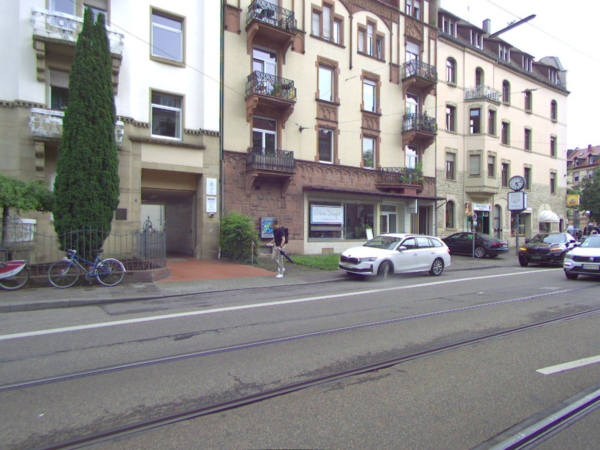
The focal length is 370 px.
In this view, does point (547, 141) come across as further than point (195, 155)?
Yes

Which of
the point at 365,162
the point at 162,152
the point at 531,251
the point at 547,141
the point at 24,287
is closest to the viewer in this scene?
the point at 24,287

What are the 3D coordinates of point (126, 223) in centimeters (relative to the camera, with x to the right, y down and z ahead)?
(-721, -5, 1519)

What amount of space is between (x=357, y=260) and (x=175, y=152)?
9.66 metres

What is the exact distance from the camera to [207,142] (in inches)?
680

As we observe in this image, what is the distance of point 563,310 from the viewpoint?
6.94 m

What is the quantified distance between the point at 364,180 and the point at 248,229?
10.4 meters

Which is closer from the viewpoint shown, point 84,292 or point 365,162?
point 84,292

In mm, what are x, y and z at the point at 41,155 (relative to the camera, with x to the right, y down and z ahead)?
(-9625, -2464, 13505)

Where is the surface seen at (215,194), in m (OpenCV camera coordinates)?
(-4.03, -1.39, 17.50)

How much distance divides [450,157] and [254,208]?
17353 millimetres

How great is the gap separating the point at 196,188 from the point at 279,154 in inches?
174

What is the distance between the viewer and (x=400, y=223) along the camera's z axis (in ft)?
83.3

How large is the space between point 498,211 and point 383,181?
47.6 feet

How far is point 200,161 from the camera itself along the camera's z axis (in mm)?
17078

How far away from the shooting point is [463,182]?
1133 inches

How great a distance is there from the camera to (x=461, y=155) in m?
28.8

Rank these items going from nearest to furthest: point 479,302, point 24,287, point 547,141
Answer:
point 479,302
point 24,287
point 547,141

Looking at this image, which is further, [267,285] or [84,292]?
[267,285]

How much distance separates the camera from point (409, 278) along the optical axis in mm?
11570

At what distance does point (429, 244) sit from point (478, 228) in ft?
63.1

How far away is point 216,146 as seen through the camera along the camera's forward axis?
17.8m

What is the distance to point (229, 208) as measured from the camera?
713 inches
